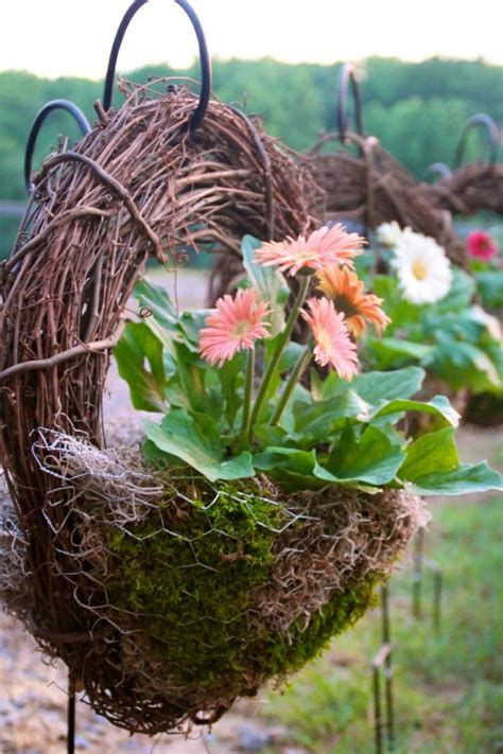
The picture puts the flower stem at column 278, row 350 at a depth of 4.2 ft.
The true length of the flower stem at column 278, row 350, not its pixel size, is 0.5 ft.
